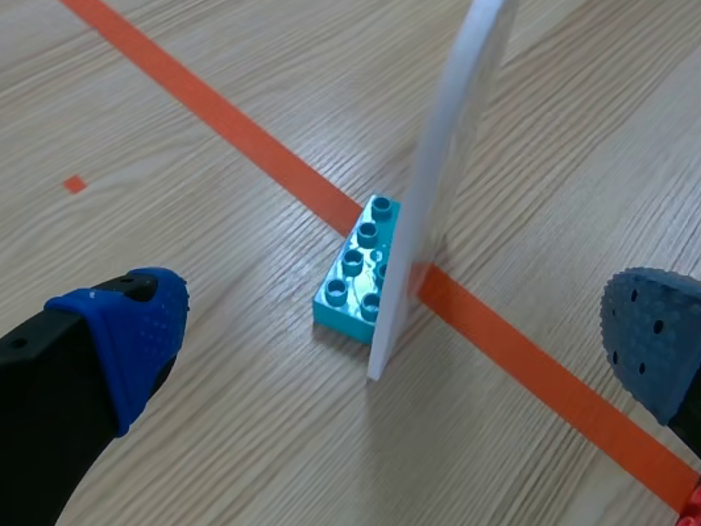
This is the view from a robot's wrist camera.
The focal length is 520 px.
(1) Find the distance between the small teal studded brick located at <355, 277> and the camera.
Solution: 22.6 centimeters
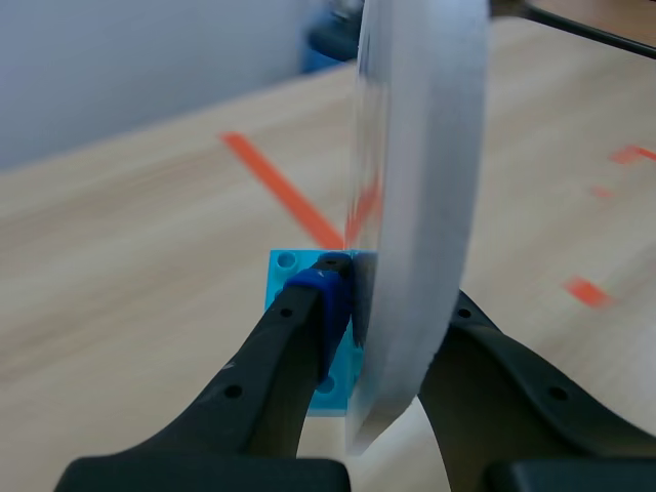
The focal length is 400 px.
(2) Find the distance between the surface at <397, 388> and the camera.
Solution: 9.8 centimeters
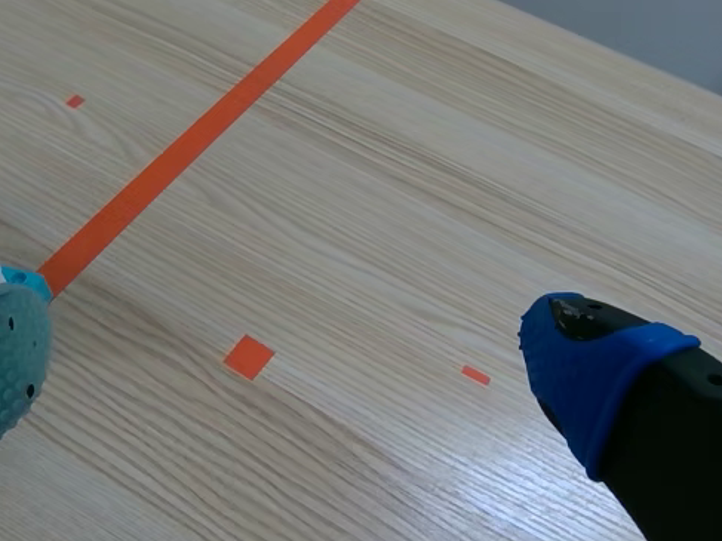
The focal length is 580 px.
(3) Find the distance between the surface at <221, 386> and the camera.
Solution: 29.3 centimeters
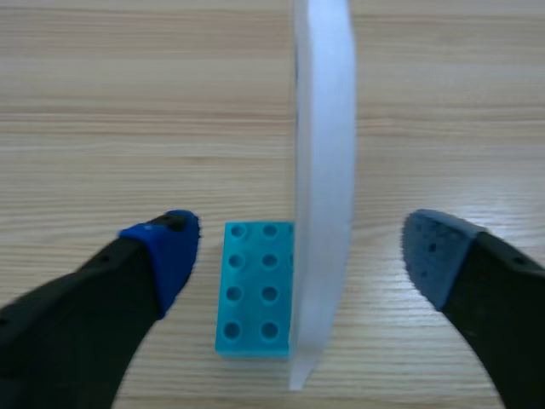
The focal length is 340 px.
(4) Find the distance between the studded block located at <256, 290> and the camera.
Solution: 14.6 centimeters
